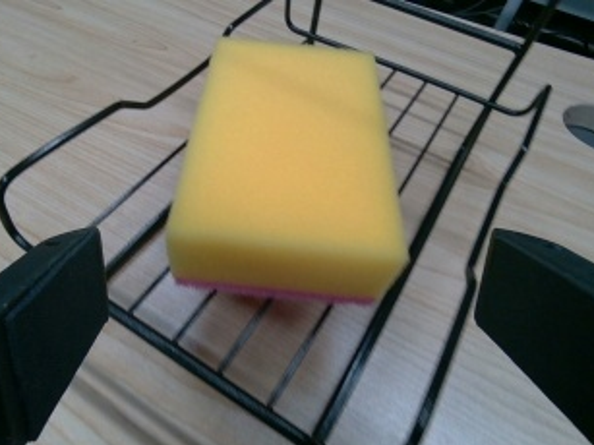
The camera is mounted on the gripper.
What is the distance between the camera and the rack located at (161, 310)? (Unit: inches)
6.8
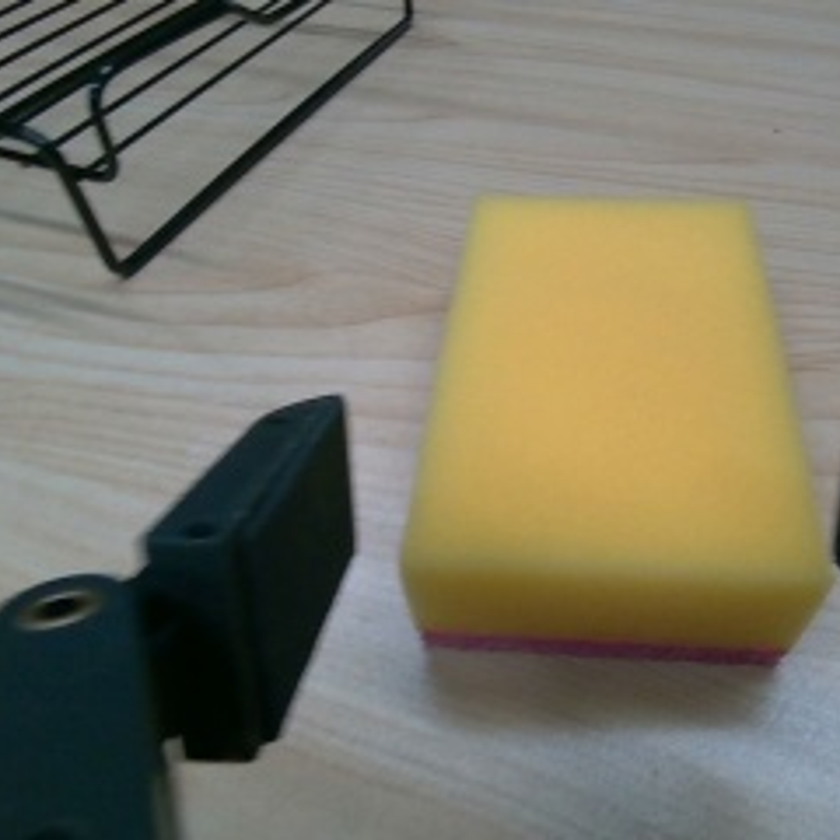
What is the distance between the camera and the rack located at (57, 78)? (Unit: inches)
11.6
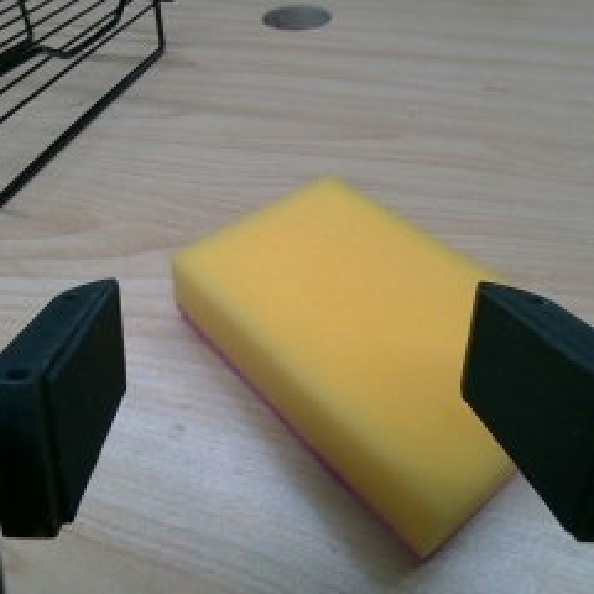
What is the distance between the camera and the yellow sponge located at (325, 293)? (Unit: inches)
6.1
